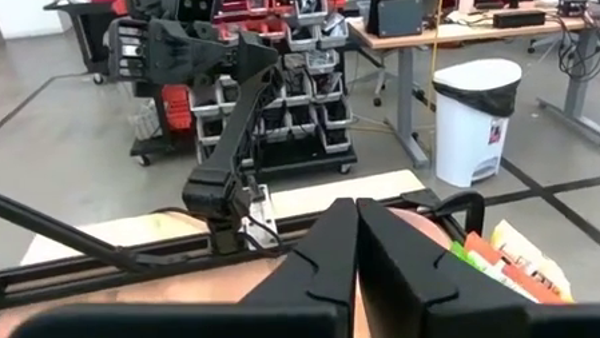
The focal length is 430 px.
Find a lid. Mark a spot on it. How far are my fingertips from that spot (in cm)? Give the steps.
Where the fingertips would meet: at (352, 213), depth: about 10.9 cm
Lid: at (483, 75), depth: about 214.0 cm
Forward = object depth - fingertip depth = 214.0 - 10.9 = 203.1 cm
Right of the fingertips: about 84.8 cm
Down from the fingertips: about -34.3 cm
Distance = sqrt(forward^2 + right^2 + down^2) = sqrt(203.1^2 + 84.8^2 + (-34.3)^2) = 222.7 cm
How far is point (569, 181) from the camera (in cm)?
231.8
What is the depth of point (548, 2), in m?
2.609
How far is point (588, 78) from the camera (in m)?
2.722
